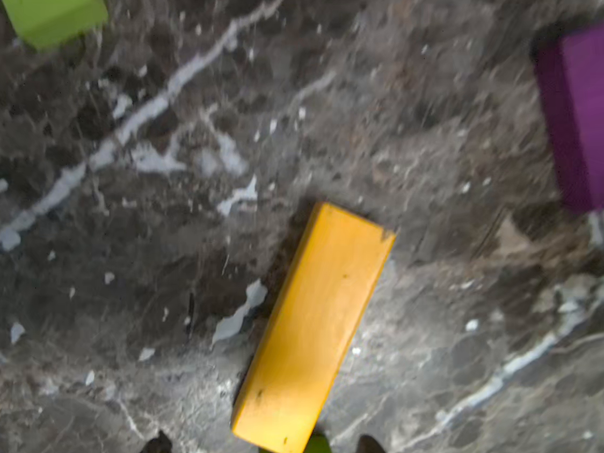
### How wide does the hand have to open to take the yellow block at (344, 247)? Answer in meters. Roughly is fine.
0.03

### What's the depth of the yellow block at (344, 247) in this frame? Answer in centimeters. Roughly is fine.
13

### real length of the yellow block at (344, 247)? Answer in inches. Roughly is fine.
4

